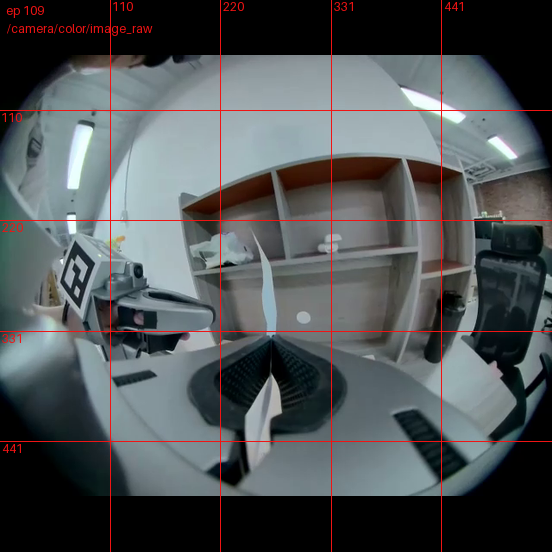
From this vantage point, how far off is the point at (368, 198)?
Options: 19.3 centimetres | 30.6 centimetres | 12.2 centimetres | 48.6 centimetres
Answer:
30.6 centimetres
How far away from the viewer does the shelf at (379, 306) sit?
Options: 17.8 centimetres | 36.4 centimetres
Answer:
36.4 centimetres
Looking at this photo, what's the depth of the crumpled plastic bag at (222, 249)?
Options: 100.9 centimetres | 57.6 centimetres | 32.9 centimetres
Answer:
32.9 centimetres
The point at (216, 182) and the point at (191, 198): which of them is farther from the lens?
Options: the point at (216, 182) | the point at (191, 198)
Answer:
the point at (216, 182)
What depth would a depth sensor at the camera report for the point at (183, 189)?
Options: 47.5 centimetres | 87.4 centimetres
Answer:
47.5 centimetres
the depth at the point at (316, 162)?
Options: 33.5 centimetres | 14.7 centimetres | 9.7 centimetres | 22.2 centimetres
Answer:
22.2 centimetres
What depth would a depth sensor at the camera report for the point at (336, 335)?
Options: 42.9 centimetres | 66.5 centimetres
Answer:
42.9 centimetres
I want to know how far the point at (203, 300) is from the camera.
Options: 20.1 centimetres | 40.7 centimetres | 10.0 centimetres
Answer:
40.7 centimetres
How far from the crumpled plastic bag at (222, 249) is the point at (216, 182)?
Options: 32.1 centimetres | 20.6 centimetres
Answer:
32.1 centimetres
